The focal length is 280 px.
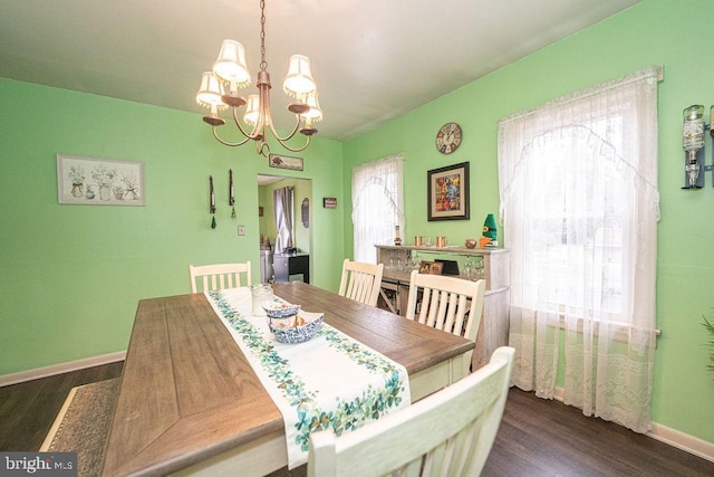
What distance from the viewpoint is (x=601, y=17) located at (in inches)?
68.7

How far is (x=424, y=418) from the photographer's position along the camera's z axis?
43 cm

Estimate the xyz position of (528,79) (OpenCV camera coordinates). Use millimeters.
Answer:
(1301, -1204, 2137)

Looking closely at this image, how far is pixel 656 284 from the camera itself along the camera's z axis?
5.28 ft

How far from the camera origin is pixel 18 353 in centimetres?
242

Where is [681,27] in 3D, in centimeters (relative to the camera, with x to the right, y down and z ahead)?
(175, -114, 152)

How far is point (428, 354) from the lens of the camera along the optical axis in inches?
38.5

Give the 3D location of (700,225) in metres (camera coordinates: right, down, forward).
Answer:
(1.80, -0.07, 1.48)

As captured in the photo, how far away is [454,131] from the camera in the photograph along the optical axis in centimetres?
266

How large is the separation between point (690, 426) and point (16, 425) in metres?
4.06

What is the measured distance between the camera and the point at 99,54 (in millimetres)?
2068

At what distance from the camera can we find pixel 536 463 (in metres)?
1.48

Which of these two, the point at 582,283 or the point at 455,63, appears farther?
the point at 455,63

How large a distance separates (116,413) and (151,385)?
0.13 meters

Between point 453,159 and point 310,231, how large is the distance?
2.22 meters

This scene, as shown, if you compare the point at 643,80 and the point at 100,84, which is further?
the point at 100,84

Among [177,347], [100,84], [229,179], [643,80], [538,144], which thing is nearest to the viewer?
[177,347]

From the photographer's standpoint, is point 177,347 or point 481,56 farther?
point 481,56

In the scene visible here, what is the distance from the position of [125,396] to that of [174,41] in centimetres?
222

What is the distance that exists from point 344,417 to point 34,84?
3.73 m

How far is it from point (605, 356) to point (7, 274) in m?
4.57

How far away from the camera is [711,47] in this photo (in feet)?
4.72

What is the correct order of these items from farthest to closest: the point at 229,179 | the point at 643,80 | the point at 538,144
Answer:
the point at 229,179 → the point at 538,144 → the point at 643,80
